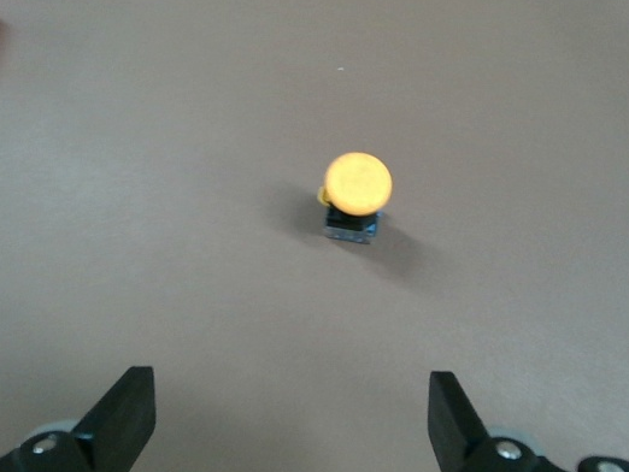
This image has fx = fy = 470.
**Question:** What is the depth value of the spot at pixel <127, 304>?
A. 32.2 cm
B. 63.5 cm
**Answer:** A.

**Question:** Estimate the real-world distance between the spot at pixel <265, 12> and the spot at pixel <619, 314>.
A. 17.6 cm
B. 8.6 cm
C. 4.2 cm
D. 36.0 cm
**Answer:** D.

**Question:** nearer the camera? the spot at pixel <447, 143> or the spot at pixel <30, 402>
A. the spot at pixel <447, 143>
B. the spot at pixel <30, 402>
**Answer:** B.

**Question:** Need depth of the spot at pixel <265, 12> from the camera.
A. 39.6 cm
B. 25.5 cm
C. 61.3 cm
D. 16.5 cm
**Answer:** A.

